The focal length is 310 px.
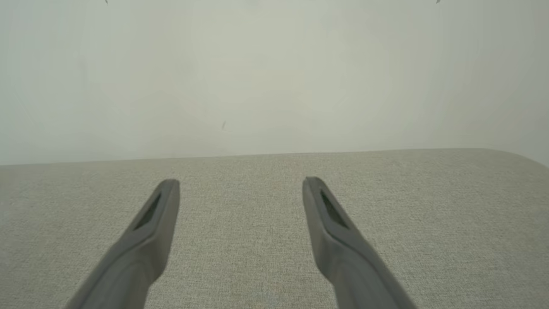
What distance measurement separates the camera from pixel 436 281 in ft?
0.787

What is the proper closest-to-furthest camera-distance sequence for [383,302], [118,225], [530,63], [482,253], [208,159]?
1. [383,302]
2. [482,253]
3. [118,225]
4. [208,159]
5. [530,63]

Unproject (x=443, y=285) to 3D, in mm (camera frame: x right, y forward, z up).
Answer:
(129, 236, -100)

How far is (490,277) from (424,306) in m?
0.066

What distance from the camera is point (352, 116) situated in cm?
61.8

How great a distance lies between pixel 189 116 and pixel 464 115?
0.528 metres

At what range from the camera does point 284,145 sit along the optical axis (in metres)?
0.645

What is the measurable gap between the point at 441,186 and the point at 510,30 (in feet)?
1.212

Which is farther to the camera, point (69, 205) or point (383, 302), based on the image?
point (69, 205)

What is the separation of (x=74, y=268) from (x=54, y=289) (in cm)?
2.3

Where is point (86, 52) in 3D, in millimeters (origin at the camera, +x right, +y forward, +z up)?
(-362, 587, 199)

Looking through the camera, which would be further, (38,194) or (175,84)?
(175,84)

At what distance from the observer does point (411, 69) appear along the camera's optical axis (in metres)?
0.584

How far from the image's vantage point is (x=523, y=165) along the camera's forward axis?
0.434 m

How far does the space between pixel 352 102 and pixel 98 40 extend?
49.7 cm

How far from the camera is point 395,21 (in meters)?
0.557

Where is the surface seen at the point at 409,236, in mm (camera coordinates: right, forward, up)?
(124, 287, -75)

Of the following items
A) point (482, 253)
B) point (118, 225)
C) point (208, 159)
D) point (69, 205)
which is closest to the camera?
point (482, 253)

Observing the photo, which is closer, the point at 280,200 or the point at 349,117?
the point at 280,200

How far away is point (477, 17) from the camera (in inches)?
21.68

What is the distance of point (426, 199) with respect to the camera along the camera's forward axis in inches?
13.48

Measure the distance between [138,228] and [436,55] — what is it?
61.9 cm

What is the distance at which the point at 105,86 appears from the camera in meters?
0.610
